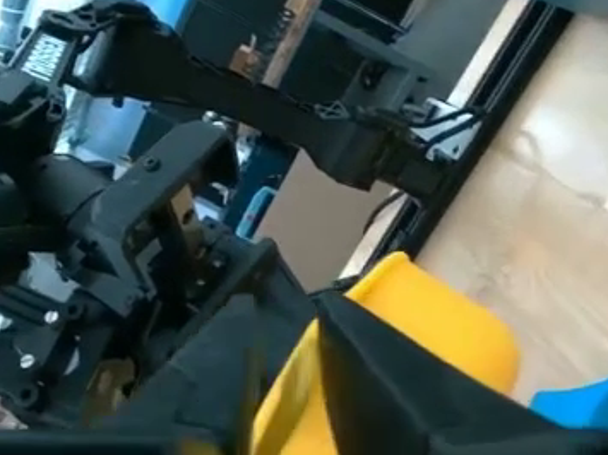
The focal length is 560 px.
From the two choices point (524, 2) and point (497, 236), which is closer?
point (497, 236)

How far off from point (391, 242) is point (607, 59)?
0.29 meters

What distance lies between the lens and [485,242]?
0.54 meters

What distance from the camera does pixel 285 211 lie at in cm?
242.2

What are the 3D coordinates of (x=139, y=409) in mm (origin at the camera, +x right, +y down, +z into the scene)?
(-18, 20, 60)

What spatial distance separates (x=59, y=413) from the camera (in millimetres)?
194

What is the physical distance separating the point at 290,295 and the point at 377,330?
142 mm

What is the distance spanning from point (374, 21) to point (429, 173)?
3.51 metres

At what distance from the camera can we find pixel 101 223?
164 mm

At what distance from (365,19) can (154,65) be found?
362.7cm

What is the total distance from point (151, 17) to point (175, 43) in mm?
32

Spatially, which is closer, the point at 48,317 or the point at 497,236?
the point at 48,317

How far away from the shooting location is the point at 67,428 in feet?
0.63

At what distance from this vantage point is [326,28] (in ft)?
8.25

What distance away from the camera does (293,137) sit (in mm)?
579

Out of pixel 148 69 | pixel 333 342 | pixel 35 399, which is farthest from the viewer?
pixel 148 69

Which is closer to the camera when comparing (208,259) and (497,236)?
(208,259)

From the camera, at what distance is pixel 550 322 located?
41.7 cm

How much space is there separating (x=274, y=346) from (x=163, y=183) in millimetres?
84

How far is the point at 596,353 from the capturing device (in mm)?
370

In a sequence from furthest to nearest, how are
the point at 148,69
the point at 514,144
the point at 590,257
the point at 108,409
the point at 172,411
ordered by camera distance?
the point at 514,144 → the point at 148,69 → the point at 590,257 → the point at 108,409 → the point at 172,411

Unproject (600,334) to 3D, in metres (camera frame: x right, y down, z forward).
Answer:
(0.183, 0.067, 0.373)

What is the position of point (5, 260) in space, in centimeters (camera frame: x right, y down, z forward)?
(-12.6, 1.4, 21.9)
